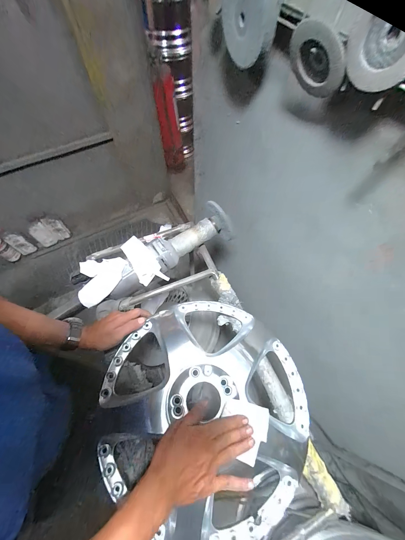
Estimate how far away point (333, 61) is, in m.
0.33
